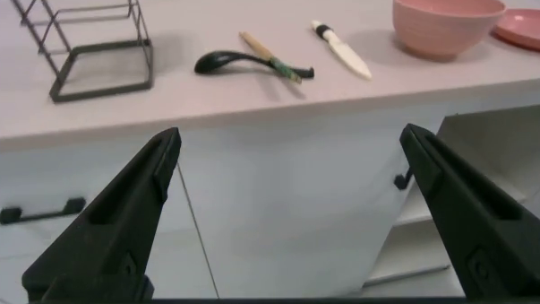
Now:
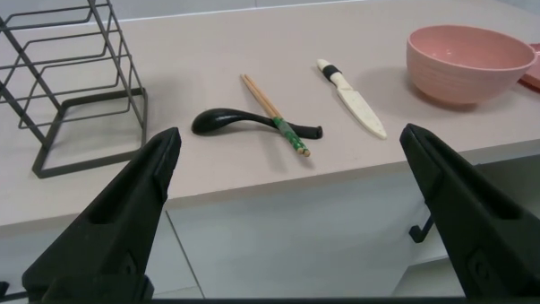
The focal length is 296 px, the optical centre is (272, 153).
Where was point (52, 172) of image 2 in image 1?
[66, 98]
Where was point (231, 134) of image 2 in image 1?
[231, 75]
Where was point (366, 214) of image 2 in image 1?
[353, 156]
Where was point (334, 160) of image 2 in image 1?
[324, 93]
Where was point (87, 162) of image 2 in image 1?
[98, 91]
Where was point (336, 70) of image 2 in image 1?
[328, 28]
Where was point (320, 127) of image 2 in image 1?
[312, 69]
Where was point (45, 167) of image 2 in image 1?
[60, 93]
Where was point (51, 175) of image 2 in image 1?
[65, 101]
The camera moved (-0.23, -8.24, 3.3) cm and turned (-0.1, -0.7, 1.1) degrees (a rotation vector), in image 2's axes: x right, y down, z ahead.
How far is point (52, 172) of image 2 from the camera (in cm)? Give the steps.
In image 1: (66, 98)
Lens distortion: small
With the camera's turn undone = (66, 98) rotated by (0.1, 0.7, -1.1) degrees = (70, 102)
Disparity in y = 102 − 172 = -70 px
Pixels from centre = 102 − 153 = -51 px
Depth = (focal length × move down − pixels from centre × move ahead) / disparity = (296 × (-8.24) − (-51) × 3.3) / (-70) = (-2439.04 − (-168.3)) / (-70) = -2270.74 / (-70) = 32.4 cm
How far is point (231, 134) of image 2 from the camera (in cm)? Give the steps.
In image 1: (231, 75)
Lens distortion: small
With the camera's turn undone = (231, 75) rotated by (0.1, 0.7, -1.1) degrees = (233, 75)
Disparity in y = 75 − 134 = -59 px
Pixels from centre = 75 − 153 = -78 px
Depth = (focal length × move down − pixels from centre × move ahead) / disparity = (296 × (-8.24) − (-78) × 3.3) / (-59) = (-2439.04 − (-257.4)) / (-59) = -2181.64 / (-59) = 37.0 cm
